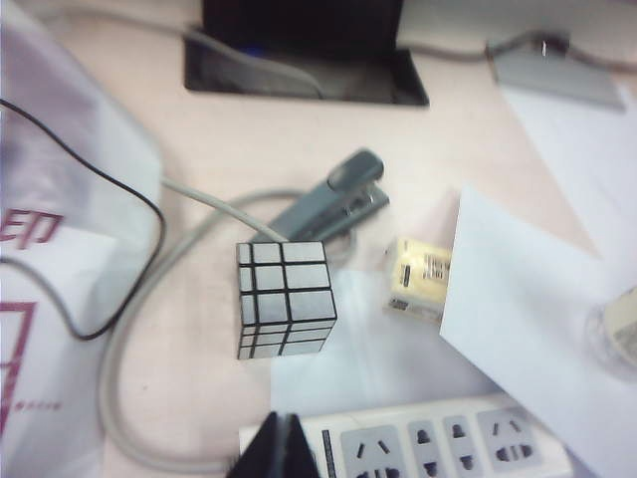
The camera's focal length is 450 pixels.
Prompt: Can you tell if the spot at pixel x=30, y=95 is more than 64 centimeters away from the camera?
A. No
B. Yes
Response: A

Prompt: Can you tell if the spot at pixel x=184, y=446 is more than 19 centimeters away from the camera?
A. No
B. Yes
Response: B

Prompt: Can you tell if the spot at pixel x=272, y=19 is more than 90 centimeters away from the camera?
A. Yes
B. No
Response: B

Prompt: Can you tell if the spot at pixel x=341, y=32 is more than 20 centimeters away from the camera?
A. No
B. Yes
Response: B

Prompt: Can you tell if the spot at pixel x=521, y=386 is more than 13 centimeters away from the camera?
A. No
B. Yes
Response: B

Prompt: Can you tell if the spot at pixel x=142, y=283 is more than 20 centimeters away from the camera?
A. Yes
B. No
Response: A

